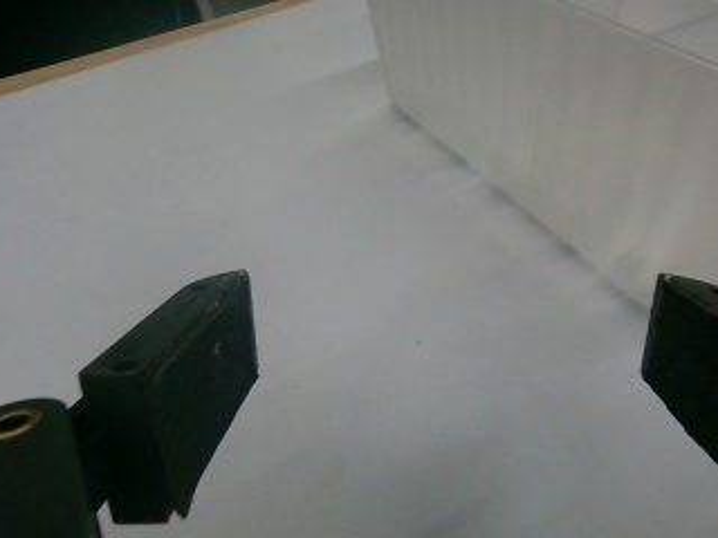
Work out which of the point near (649,146) and point (555,285) is closer to the camera. the point near (649,146)
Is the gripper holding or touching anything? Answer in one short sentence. No, the gripper is open with nothing between its fingers.
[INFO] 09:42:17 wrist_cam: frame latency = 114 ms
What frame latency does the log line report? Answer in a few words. 114 ms
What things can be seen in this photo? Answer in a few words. Gripper fingers, a white box-like object, a white surface
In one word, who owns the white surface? Unknown
